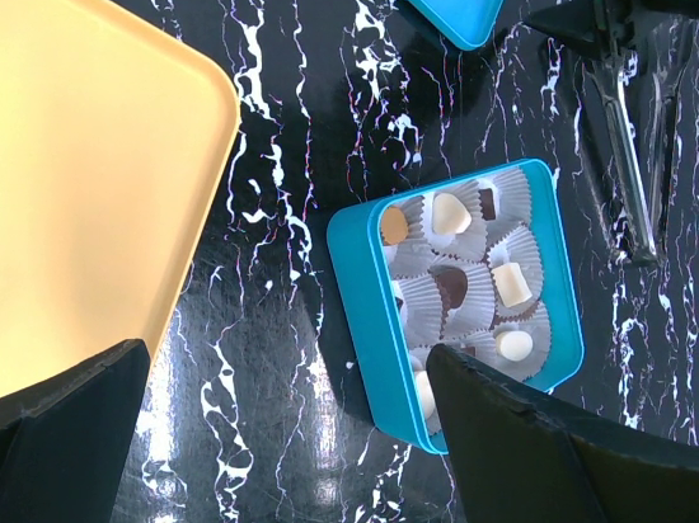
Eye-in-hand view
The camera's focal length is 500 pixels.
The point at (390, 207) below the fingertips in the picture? no
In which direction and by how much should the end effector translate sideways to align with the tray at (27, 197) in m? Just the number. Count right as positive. -0.147
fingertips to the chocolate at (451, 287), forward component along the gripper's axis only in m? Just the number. 0.171
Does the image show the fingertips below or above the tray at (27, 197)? below
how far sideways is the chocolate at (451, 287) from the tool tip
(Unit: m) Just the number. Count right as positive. +0.124
